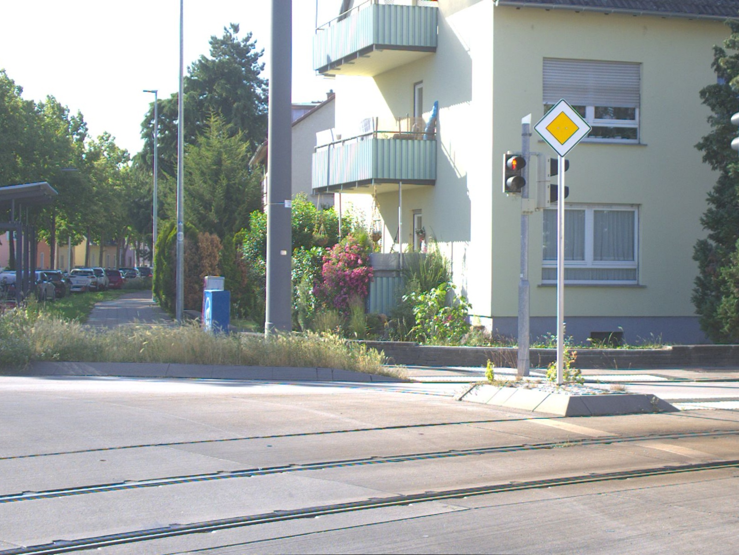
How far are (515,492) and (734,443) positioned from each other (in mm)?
3507

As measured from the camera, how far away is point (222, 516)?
892cm

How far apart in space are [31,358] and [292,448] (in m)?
10.0

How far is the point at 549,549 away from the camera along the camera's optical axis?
817cm

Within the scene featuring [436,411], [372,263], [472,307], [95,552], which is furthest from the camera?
[372,263]

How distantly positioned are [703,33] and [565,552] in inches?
959

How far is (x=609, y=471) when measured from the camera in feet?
36.4

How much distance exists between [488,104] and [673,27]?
3893 mm

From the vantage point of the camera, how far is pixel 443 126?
108 ft

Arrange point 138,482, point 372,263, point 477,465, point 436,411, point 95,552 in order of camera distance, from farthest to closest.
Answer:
point 372,263
point 436,411
point 477,465
point 138,482
point 95,552

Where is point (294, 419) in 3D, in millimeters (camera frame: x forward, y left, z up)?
(13790, 649, -1229)

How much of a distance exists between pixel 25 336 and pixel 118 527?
1313cm

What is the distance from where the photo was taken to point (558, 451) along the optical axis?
12.2 meters

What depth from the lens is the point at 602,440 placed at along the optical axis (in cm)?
1298

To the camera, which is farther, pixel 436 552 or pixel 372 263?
pixel 372 263

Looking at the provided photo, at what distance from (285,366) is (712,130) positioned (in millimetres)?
13672

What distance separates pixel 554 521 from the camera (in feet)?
29.7

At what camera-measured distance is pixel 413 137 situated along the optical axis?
107ft

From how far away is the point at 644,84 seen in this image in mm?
30800

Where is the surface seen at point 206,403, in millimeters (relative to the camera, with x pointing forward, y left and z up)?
(15165, 1557, -1195)

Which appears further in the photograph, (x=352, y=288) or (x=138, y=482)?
(x=352, y=288)

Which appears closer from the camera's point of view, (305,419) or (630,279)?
(305,419)

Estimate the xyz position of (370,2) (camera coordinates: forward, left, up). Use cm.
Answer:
(3898, -2, 672)
